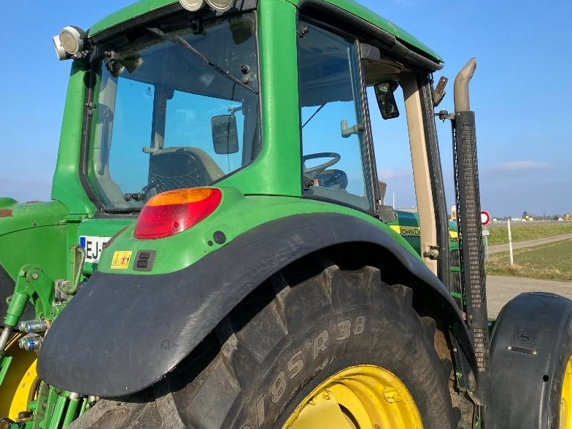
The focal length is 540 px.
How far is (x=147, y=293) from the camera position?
4.75ft

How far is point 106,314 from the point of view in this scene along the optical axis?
145cm

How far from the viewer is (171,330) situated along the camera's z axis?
1.34m

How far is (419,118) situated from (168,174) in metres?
1.54

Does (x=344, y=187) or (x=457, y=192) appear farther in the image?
(x=457, y=192)

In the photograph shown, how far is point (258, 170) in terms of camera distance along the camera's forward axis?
6.34ft

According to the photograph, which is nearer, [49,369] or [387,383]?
[49,369]

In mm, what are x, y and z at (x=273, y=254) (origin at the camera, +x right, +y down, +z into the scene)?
(-37, 115, 1546)

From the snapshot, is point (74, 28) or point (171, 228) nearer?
point (171, 228)

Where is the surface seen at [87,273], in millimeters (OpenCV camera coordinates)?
(-927, 278, 2488)

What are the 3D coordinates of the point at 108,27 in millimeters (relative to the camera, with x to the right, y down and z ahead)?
(-830, -875, 2464)

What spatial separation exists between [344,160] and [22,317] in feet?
5.68

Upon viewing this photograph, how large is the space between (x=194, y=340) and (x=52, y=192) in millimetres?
1794

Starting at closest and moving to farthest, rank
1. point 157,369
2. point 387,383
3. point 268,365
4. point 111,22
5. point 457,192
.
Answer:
point 157,369, point 268,365, point 387,383, point 111,22, point 457,192

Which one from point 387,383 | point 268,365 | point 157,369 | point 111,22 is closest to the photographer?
point 157,369

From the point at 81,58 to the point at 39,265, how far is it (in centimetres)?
105

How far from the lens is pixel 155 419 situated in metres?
1.44

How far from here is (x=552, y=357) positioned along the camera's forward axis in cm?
282

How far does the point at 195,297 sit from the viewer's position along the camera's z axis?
1.39 meters

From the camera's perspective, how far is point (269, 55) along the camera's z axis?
6.53 ft

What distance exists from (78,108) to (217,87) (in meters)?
0.92

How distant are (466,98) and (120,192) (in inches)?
74.8

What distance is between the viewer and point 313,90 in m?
2.45
